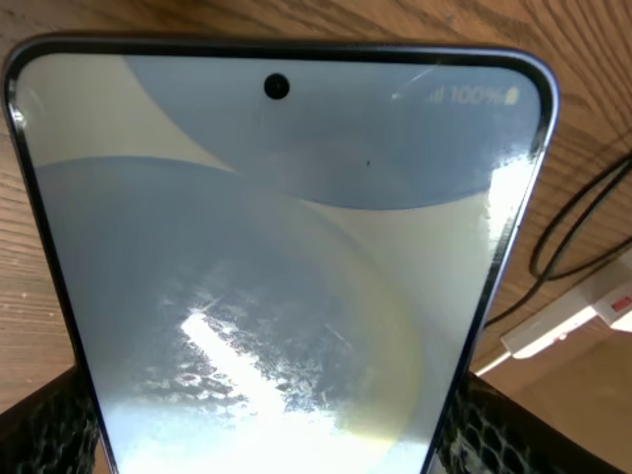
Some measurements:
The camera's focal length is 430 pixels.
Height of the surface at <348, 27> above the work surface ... 0.0cm
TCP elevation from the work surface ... 9.9cm
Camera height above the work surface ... 13.3cm
